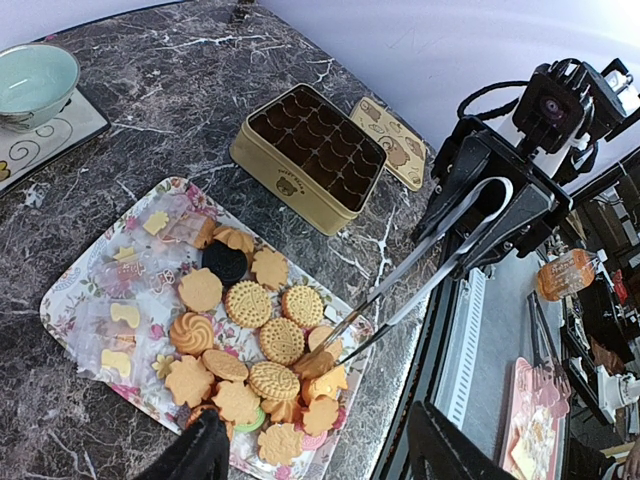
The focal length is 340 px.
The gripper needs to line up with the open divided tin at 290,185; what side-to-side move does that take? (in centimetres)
left 3.0
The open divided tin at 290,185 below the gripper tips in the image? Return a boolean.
false
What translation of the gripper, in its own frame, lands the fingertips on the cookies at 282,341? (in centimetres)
left 3.2 / down 13.8 / forward 20.0
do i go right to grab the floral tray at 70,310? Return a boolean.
false
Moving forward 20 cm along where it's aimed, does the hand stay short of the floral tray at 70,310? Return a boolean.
false
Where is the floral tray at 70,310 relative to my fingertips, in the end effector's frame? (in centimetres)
left 20.7 / down 6.3 / forward 13.0
